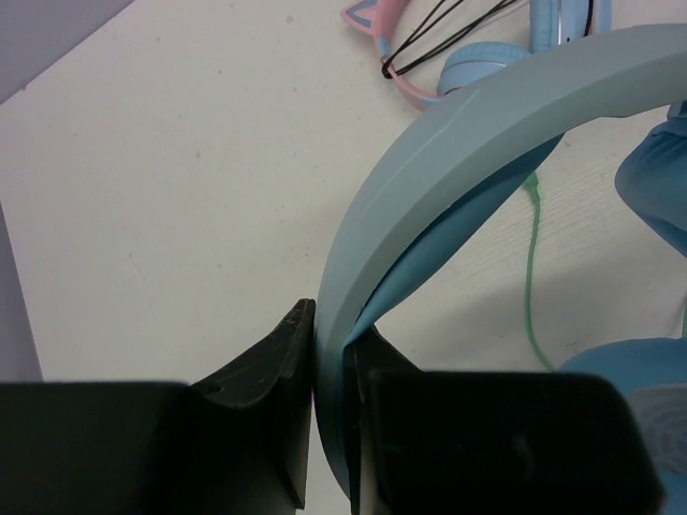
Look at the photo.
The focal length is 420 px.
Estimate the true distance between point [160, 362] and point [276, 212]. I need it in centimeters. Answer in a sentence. The vector from point [160, 362] to point [276, 212] has a length of 21.1cm.
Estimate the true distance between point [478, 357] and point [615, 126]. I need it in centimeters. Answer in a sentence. The vector from point [478, 357] to point [615, 126] has a length of 22.5cm.
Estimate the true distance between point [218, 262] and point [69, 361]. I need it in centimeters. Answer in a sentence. The vector from point [218, 262] to point [69, 361] has a length of 23.7cm.
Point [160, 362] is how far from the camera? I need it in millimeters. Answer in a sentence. The camera sees point [160, 362] at a depth of 461mm.
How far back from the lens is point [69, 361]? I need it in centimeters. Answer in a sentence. From the viewpoint of this photo, point [69, 361] is 50.2cm away.
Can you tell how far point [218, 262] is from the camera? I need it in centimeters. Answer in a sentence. Point [218, 262] lies at roughly 45.0cm from the camera.
